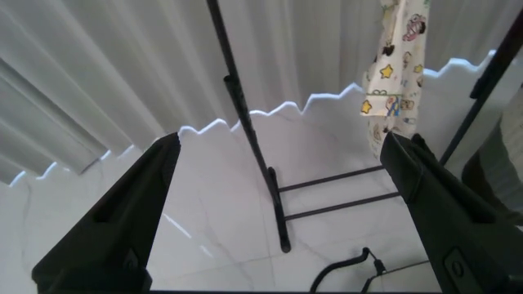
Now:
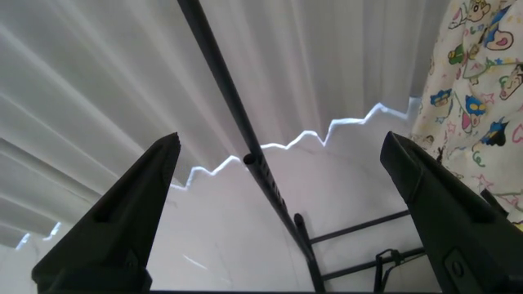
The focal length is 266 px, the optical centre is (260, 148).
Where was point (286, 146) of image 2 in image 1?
[268, 113]
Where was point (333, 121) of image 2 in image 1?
[311, 95]
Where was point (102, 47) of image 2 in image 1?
out of view
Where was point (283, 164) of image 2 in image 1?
[264, 128]
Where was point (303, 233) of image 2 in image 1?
[274, 182]
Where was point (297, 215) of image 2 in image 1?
[270, 168]
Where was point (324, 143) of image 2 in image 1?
[301, 113]
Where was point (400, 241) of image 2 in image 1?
[358, 195]
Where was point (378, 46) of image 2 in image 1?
[354, 27]
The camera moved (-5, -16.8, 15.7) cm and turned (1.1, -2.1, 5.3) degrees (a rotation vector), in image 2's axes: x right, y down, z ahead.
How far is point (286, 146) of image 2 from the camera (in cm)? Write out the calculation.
Same point in image 1: (268, 113)
Lens distortion: small
Without the rotation = (268, 113) rotated by (-1.1, 2.1, -5.3) degrees = (275, 117)
Parallax in y = 117 - 146 = -29 px
Pixels from centre = 117 - 148 = -31 px
Depth = (focal length * move down - pixels from centre * move ahead) / parallax = (266 * (-16.8) - (-31) * 15.7) / (-29) = (-4468.8 - (-486.7)) / (-29) = -3982.1 / (-29) = 137.3 cm
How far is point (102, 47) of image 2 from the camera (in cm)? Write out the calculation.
Same point in image 1: out of view, so can't triangulate
Estimated depth ~ 80.9 cm
